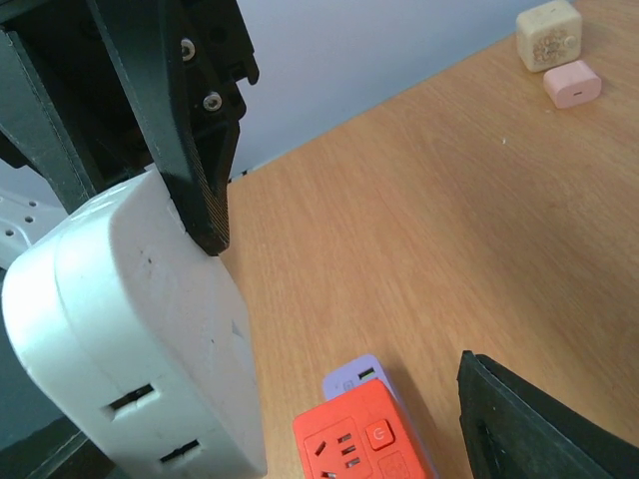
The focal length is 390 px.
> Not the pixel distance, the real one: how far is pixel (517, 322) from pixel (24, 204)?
Roughly 41.9 centimeters.
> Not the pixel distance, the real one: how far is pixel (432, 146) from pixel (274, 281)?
Roughly 25.0 centimeters.
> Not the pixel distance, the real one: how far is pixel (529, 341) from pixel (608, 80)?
Roughly 32.9 centimeters.
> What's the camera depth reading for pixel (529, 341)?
It's roughly 28.9 centimeters from the lens.
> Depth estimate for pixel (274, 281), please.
The depth is 44.0 centimeters.
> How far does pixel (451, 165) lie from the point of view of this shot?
It's roughly 44.2 centimeters from the lens.
